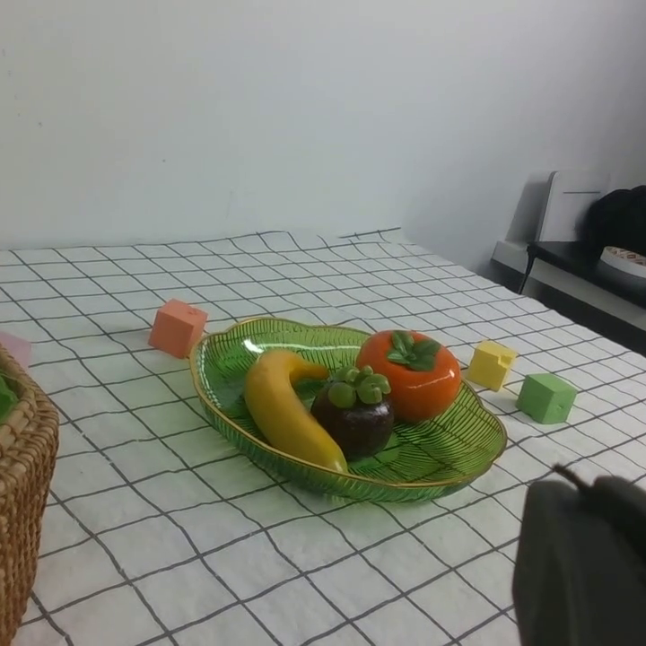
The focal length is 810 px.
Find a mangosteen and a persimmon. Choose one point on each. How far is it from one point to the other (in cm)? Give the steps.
Mangosteen: at (352, 409), depth ~ 58.4 cm
Persimmon: at (407, 357), depth ~ 65.8 cm
Difference across the image ~ 6.4 cm
Depth difference = 65.8 - 58.4 = 7.4 cm
Distance = sqrt(difference across the image**2 + depth difference**2) = sqrt(6.4**2 + 7.4**2) = 9.8 cm
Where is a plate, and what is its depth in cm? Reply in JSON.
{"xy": [440, 451], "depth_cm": 64.8}
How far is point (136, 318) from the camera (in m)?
0.766
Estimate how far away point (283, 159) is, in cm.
102.1
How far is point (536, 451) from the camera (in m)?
0.703
